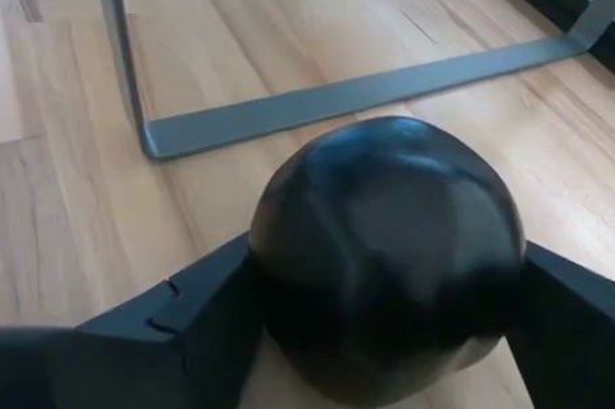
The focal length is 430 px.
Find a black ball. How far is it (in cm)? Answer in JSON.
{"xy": [388, 255], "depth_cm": 7.5}
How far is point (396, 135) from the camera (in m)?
0.083
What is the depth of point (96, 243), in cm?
10.2
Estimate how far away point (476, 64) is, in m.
0.192
